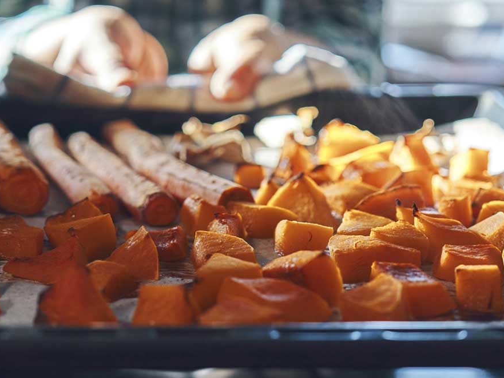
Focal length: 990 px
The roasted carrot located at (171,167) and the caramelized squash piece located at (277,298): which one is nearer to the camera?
I'd say the caramelized squash piece.
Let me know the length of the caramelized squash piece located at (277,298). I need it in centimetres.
It's about 4.3cm long.
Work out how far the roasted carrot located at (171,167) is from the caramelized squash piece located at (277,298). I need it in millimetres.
187mm
